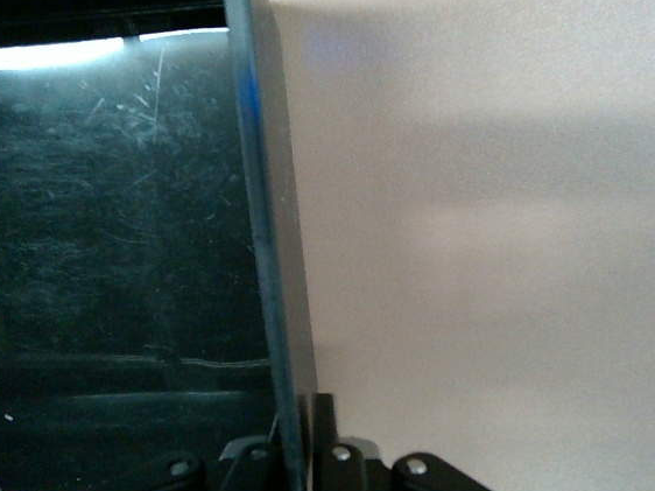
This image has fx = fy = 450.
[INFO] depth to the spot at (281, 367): 4.0 inches
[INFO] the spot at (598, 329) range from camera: 7.7 inches
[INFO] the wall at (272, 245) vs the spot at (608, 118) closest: the wall at (272, 245)
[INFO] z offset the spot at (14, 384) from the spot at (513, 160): 1.6 inches
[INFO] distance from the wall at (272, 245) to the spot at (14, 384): 7.6 inches
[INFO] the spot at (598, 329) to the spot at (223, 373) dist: 6.7 inches
